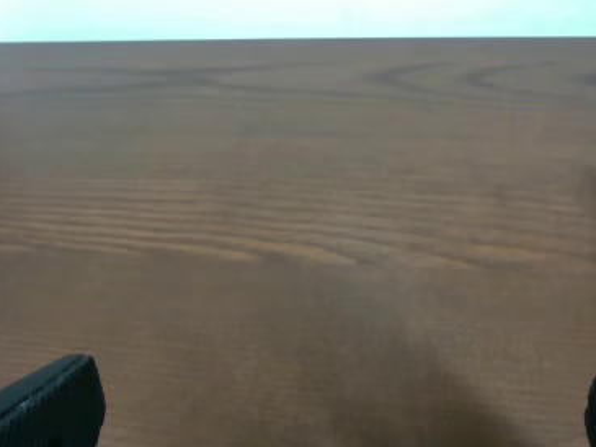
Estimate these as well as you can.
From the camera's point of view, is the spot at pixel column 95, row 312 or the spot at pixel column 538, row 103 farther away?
The spot at pixel column 538, row 103 is further.
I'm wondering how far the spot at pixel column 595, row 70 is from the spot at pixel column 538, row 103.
About 95 millimeters.
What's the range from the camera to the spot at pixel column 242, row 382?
Its depth is about 275 millimeters.
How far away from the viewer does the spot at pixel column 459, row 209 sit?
355 millimeters or so.
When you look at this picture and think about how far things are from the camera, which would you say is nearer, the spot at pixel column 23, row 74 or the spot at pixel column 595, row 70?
The spot at pixel column 595, row 70, it seems.
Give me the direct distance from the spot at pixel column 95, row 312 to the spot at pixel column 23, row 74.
About 394 millimeters.
